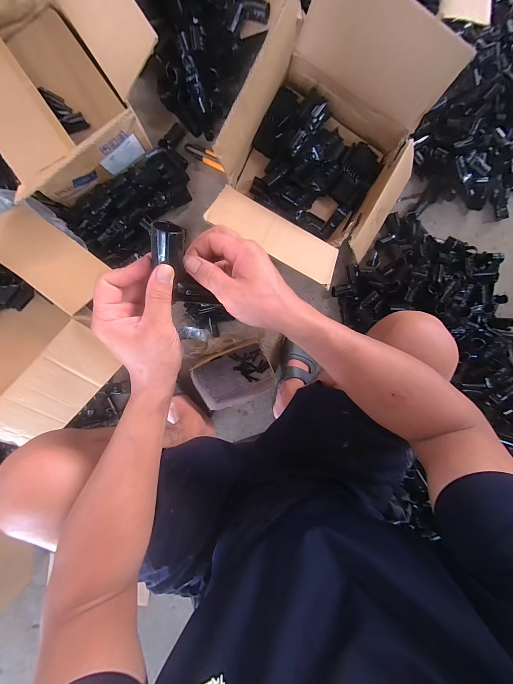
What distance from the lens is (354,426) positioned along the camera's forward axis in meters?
0.425

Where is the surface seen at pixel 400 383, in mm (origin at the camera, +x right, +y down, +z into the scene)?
(158, 46, 287)

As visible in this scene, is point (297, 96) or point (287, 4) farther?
point (297, 96)

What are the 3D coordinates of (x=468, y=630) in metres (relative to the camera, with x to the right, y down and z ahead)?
(0.136, 0.184, 0.167)

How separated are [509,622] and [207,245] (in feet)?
1.229

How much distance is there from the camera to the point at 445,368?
360 millimetres

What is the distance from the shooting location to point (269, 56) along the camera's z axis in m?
0.455

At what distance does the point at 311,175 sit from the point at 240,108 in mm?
252

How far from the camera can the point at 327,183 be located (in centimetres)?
65.9

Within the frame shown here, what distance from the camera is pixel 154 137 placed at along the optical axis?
709mm

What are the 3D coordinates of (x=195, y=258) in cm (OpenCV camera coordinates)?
(-6.4, -8.8, 27.4)

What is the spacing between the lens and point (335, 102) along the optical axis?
2.031 feet

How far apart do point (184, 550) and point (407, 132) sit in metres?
0.949

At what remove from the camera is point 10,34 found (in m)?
0.583

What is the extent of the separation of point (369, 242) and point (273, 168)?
0.322 m

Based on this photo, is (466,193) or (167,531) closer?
(167,531)

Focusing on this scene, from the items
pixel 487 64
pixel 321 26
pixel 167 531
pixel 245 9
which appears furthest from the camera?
pixel 487 64

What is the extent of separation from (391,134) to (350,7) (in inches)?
9.53

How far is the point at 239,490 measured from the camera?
0.456 metres

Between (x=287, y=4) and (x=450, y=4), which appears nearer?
(x=287, y=4)

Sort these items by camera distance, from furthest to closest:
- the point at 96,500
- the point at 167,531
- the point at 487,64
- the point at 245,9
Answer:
the point at 487,64, the point at 245,9, the point at 167,531, the point at 96,500

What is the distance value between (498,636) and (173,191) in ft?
2.824

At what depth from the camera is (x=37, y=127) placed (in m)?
0.544
